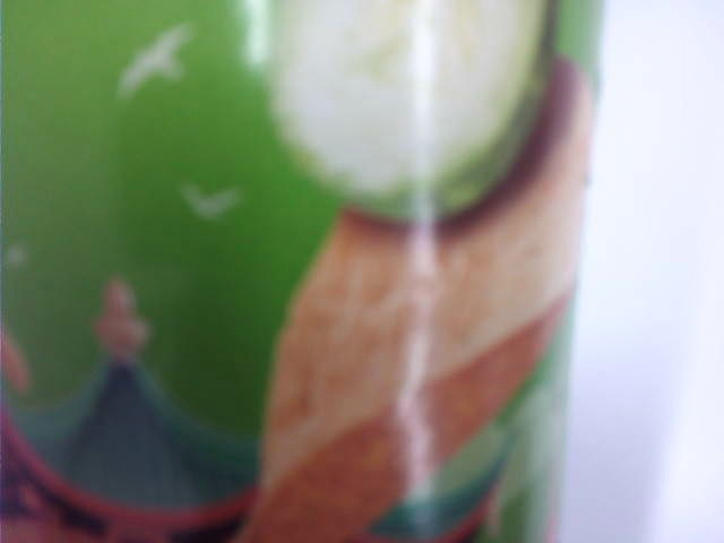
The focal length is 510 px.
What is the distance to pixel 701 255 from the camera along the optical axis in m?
0.097

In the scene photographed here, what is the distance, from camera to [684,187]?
0.095 metres

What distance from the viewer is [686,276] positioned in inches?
3.84

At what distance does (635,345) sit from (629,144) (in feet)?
0.126

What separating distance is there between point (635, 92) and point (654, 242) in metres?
0.028

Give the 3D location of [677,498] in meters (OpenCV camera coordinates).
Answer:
(0.062, 0.046, 0.105)

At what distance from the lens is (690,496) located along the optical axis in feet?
0.343

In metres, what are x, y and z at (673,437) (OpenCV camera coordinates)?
(0.060, 0.033, 0.103)

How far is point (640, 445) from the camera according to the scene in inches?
4.07

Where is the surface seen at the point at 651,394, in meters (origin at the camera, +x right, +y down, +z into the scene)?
(0.055, 0.024, 0.102)

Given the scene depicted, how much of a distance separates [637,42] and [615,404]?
0.223 feet

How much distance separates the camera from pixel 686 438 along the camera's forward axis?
0.337ft

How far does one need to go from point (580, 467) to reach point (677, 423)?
0.021 m

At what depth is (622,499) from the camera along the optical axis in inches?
4.15

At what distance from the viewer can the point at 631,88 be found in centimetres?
9.3

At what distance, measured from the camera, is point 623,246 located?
98 mm

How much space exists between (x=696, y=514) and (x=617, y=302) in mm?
48
